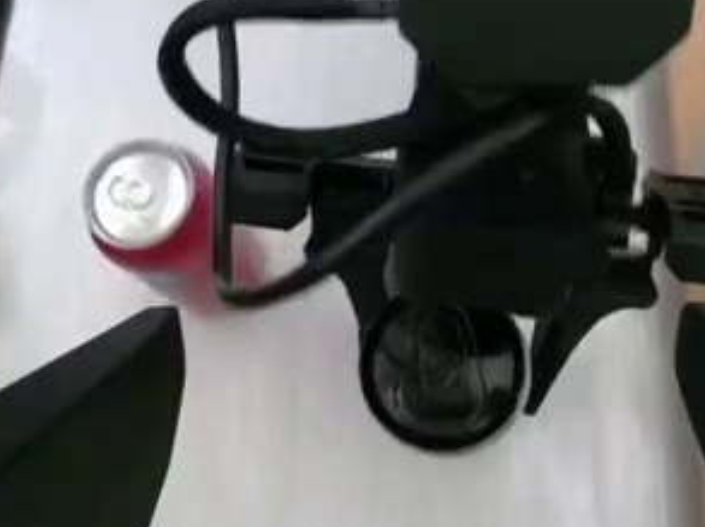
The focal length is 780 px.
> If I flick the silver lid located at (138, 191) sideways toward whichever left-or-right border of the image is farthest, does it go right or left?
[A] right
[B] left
A
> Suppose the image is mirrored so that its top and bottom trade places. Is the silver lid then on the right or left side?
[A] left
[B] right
A
